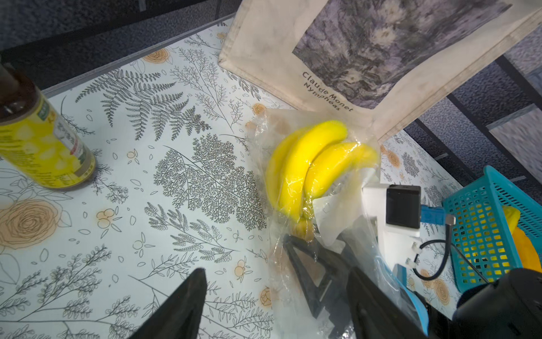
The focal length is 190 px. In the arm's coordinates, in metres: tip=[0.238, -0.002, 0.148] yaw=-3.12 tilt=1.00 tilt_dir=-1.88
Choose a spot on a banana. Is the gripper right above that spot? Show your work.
Banana: pixel (330, 132)
Where the gripper would land: (216, 270)
Offset right in the picture ~ 0.105 m
Offset up in the picture ~ 0.147 m
Picture right, in the arm's axes = (cos(yaw), sin(yaw)) = (cos(-3.12), sin(-3.12)) = (-1.000, -0.022)
Picture up, in the arm's axes = (-sin(yaw), cos(yaw)) = (0.022, -1.000)
Move = offset right * picture right + offset up * picture up = 0.105 * (-1.000, -0.022) + 0.147 * (0.022, -1.000) = (-0.102, -0.149) m
Target = tip + move = (0.238, -0.002) + (-0.102, -0.149) = (0.136, -0.151) m
Length of the move = sqrt((-0.102)**2 + (-0.149)**2) = 0.181 m
Lined up (within 0.02 m)? 0.181 >= 0.02, so no
